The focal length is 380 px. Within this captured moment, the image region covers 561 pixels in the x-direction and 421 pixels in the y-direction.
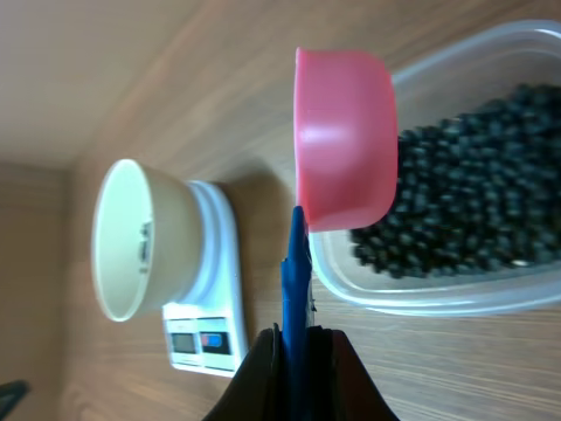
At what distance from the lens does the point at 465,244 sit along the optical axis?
7.73 inches

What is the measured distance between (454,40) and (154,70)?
1.693 ft

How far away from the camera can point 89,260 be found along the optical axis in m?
0.856

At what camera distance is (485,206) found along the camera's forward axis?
191 millimetres

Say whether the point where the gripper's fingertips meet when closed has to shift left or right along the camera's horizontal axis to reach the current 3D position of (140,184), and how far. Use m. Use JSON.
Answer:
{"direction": "left", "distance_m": 0.164}

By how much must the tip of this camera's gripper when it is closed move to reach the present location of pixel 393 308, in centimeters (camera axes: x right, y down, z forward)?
(5.1, 1.4, 9.2)

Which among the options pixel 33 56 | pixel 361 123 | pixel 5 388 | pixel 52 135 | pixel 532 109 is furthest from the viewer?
pixel 52 135

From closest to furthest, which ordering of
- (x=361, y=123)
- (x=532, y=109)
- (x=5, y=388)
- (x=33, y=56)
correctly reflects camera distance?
1. (x=361, y=123)
2. (x=532, y=109)
3. (x=5, y=388)
4. (x=33, y=56)

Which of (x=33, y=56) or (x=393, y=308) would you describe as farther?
(x=33, y=56)

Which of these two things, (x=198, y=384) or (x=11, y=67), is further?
(x=11, y=67)

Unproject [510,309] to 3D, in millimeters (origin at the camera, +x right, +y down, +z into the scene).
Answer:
(95, 41, 149)

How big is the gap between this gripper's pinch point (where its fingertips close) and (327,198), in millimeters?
49

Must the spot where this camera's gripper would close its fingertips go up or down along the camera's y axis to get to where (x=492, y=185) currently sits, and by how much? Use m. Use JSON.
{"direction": "up", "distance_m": 0.048}

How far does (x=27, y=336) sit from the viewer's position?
3.179 feet

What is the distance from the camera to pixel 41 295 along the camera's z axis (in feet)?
3.295

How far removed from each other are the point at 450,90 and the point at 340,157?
10.6 centimetres

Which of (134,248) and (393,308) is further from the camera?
(134,248)

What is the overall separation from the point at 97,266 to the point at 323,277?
13.26 inches

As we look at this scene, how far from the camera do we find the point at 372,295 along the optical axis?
0.198 meters

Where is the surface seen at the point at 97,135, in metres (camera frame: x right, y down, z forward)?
(-0.405, -0.168, 0.868)

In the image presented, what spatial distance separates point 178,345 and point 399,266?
0.345 m

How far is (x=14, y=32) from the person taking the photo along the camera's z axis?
21.93 inches

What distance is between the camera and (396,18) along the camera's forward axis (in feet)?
0.912

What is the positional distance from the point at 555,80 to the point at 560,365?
0.474 ft

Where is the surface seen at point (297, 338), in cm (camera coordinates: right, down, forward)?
(0.4, 2.7, 7.8)

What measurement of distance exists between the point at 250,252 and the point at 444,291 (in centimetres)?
25.3

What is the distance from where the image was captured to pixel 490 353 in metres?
0.214
